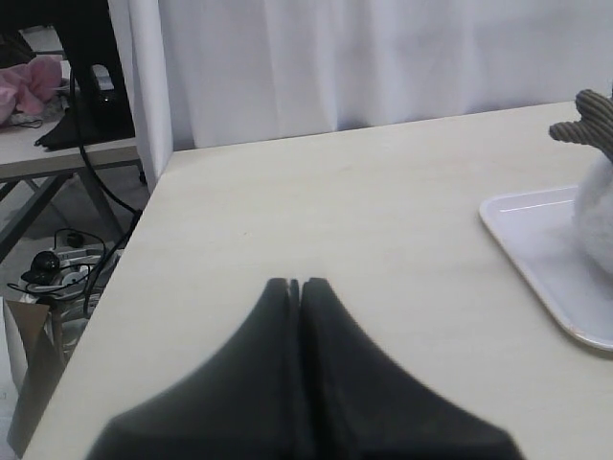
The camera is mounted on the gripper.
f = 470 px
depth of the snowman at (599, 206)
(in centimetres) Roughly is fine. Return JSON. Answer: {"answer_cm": 34}
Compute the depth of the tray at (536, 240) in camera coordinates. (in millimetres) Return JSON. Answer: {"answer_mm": 433}
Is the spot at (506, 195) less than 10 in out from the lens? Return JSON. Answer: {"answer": false}
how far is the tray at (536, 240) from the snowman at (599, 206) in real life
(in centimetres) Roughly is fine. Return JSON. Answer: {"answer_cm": 9}
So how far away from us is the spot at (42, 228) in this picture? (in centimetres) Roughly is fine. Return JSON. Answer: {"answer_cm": 191}
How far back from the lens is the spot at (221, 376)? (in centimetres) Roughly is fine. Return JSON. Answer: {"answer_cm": 7}
